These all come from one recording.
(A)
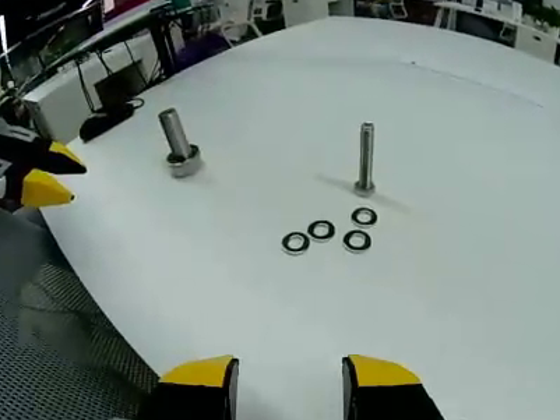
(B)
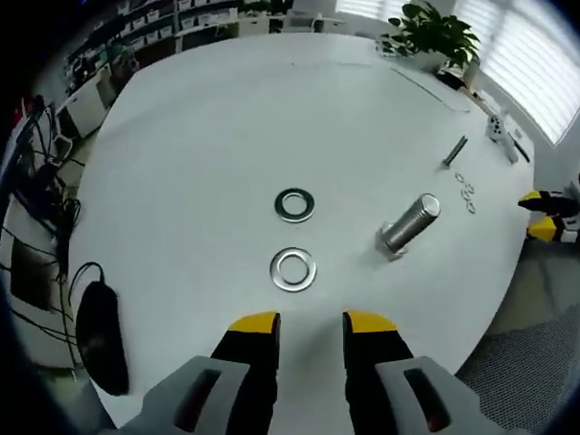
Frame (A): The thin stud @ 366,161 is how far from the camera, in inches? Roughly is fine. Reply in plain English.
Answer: The z-distance from the camera to the thin stud @ 366,161 is 8 inches.
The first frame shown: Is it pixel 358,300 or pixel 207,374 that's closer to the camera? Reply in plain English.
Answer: When pixel 358,300 and pixel 207,374 are compared by distance to the camera, the closer is pixel 207,374.
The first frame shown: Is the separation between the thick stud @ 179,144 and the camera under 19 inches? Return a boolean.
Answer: true
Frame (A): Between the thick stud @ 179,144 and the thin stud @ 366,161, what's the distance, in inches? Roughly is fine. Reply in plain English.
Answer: As the crow flies, the thick stud @ 179,144 to the thin stud @ 366,161 is 7 inches.
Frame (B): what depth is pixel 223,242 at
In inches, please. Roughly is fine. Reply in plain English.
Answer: Looking through the camera, pixel 223,242 is about 7 inches away.
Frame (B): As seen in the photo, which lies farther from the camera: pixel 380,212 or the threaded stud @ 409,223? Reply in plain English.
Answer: Between pixel 380,212 and the threaded stud @ 409,223, the object deeper in the scene is pixel 380,212.
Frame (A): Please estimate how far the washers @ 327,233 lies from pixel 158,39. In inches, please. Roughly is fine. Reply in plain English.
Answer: The estimated distance from pixel 158,39 to the washers @ 327,233 is 34 inches.
